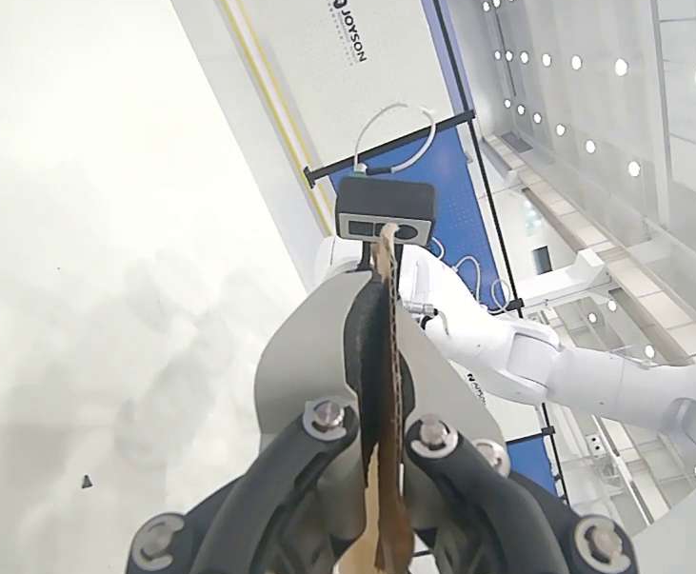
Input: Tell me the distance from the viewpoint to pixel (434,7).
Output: Approx. 2.8 m
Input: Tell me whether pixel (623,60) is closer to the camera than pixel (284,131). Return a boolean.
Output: False
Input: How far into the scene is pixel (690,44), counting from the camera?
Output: Approx. 4.4 m
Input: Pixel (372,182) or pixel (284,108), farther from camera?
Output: Pixel (284,108)
